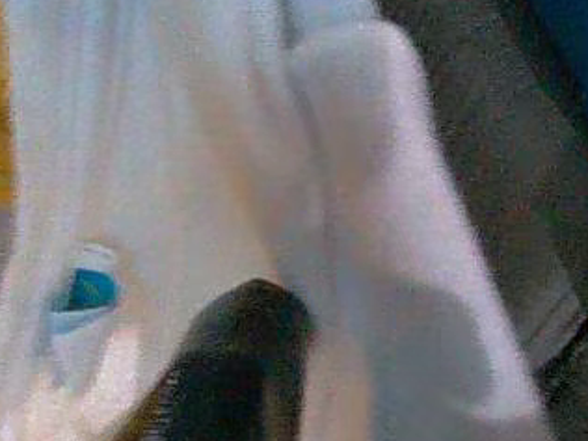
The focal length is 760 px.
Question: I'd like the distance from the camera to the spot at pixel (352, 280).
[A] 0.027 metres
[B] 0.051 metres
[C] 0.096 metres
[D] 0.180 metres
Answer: C

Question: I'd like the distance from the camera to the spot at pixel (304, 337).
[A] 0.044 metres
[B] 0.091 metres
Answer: B

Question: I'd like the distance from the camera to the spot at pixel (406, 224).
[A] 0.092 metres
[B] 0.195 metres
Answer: A

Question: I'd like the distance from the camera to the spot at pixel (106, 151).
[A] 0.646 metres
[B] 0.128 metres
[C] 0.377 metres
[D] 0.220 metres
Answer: B

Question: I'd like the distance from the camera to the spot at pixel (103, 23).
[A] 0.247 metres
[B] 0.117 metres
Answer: B

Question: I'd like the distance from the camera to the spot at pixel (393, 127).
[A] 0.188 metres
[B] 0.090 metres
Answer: B

